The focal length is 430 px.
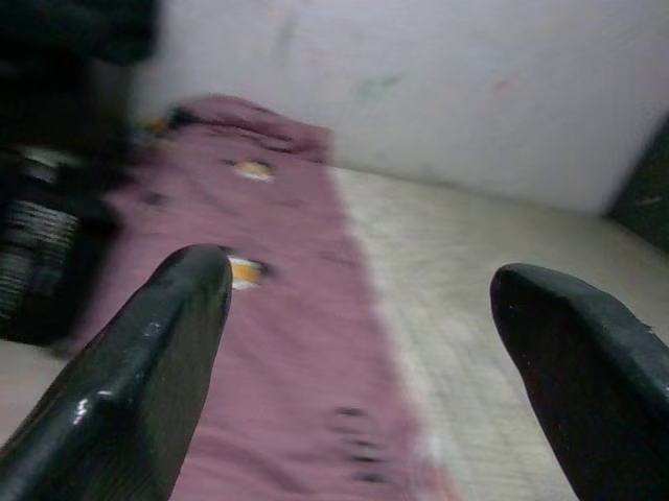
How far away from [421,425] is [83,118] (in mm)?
906

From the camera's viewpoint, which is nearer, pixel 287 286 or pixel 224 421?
pixel 224 421

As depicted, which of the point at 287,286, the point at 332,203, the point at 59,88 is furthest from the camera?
the point at 332,203

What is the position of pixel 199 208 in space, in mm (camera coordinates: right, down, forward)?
(-288, -86, 888)

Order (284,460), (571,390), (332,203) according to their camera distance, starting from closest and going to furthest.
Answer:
(571,390), (284,460), (332,203)

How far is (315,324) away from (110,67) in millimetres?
755

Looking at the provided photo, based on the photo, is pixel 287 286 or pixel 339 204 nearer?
pixel 287 286

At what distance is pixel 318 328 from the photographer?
661mm

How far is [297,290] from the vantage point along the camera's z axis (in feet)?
2.416

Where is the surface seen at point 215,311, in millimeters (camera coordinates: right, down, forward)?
(-26, 13, 90)

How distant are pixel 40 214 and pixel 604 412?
109.7 centimetres

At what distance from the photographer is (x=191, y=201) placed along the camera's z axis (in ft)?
2.946

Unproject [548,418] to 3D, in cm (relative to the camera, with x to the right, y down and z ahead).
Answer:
(4.0, 3.2, 8.0)

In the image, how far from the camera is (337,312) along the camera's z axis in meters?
0.705

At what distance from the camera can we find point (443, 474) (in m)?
0.530

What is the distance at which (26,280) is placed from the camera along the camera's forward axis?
3.052 ft

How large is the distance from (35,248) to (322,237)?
0.625 m

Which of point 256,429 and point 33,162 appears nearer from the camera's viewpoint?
point 256,429

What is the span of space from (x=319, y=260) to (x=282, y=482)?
0.455 metres

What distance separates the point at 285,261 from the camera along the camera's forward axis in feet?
2.649

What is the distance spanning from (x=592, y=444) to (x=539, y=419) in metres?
0.016

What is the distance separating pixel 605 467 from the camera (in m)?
0.065

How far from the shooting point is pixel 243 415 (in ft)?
1.609
